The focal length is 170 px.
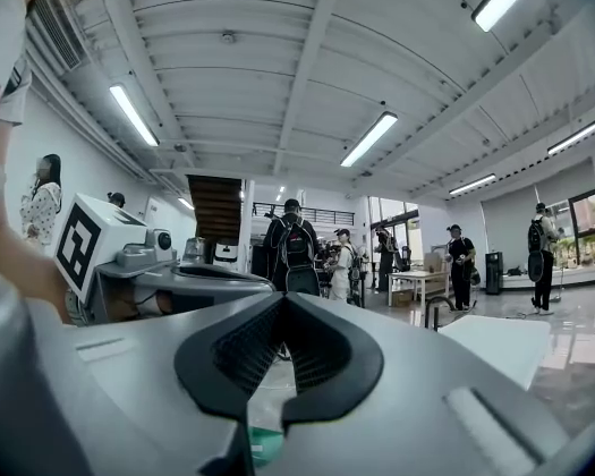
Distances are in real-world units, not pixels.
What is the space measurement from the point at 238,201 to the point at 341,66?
347.5cm

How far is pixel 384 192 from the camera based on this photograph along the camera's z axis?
386.9cm

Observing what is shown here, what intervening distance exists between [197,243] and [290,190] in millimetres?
2496

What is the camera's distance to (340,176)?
3.50m

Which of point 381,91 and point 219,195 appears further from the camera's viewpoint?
point 219,195

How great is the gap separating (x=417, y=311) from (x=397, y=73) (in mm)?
3818

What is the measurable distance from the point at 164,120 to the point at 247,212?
7.742 feet

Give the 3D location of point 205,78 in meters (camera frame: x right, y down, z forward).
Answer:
(-0.976, -1.663, 1.200)

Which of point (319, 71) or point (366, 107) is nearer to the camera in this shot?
point (319, 71)

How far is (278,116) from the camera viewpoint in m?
1.86

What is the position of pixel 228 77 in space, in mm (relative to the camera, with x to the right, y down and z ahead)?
(-717, -1648, 1233)

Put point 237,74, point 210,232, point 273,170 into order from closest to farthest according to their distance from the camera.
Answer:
point 237,74 → point 273,170 → point 210,232

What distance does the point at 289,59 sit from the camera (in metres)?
1.08

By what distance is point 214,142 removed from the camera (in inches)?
82.42

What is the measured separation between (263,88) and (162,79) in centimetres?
118.9

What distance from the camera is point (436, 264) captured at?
465.3 cm

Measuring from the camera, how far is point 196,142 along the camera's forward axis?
202.7cm

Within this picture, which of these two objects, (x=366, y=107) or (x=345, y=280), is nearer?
(x=366, y=107)

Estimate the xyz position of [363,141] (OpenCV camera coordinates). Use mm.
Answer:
(836, -1186, 1847)

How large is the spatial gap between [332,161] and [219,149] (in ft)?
6.67

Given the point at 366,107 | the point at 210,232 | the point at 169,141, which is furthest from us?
the point at 210,232

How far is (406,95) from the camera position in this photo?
4.393ft

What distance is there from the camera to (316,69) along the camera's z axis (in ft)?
3.89
